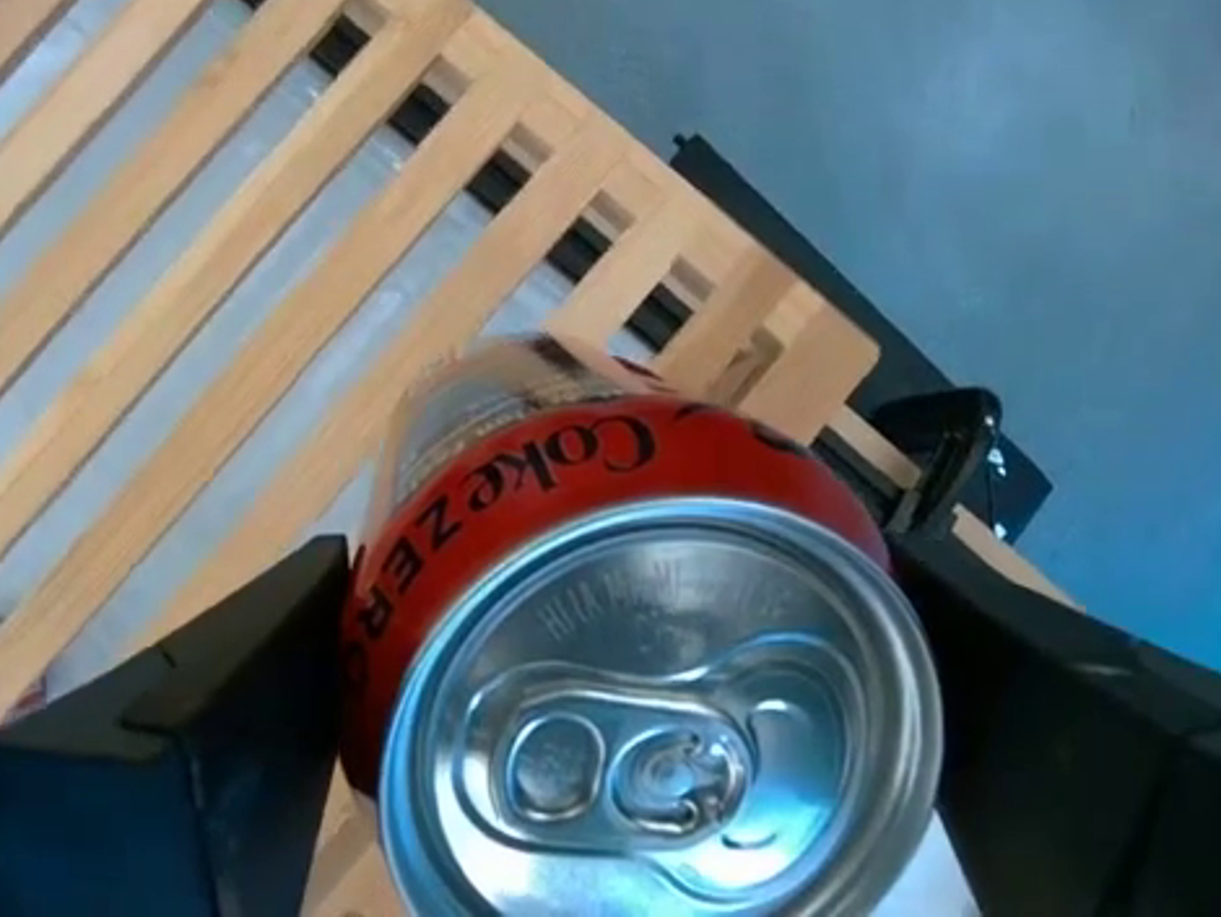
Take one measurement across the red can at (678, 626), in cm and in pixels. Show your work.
Actual span ≈ 5.8 cm
Edge pixels: (344, 626), (920, 626)
Span in pixels = 920 - 344 = 576 px
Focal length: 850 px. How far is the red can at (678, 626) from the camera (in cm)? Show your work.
Depth = focal length × actual span / span in pixels = 850 × 5.8 / 576 = 8.6 cm
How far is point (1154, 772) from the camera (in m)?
0.064
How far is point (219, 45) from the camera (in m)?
0.226
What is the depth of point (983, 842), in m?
0.085
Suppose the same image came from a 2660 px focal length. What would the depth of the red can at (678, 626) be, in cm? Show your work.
Depth = focal length × actual span / span in pixels = 2660 × 5.8 / 576 = 26.8 cm
